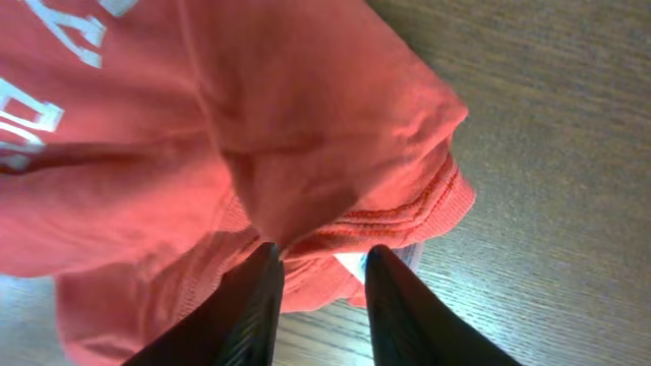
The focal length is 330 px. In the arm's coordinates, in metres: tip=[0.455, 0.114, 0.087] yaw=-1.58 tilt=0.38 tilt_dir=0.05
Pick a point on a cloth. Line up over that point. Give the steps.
Cloth: pixel (222, 125)
Where the gripper would land: (324, 263)
Offset right in the image ≈ -0.036 m
Offset up in the image ≈ 0.054 m
Image right, in the arm's axes = (cos(yaw), sin(yaw)) = (cos(-1.58), sin(-1.58)) = (-0.009, -1.000)
Image up, in the arm's axes = (-sin(yaw), cos(yaw)) = (1.000, -0.009)
Move = offset right × image right + offset up × image up = -0.036 × (-0.009, -1.000) + 0.054 × (1.000, -0.009) = (0.054, 0.036) m
Goal = tip + move = (0.455, 0.114) + (0.054, 0.036) = (0.509, 0.150) m
Length of the move = √(0.054² + 0.036²) = 0.065 m
Already lined up (within 0.02 m)? 0.065 ≥ 0.02, so no
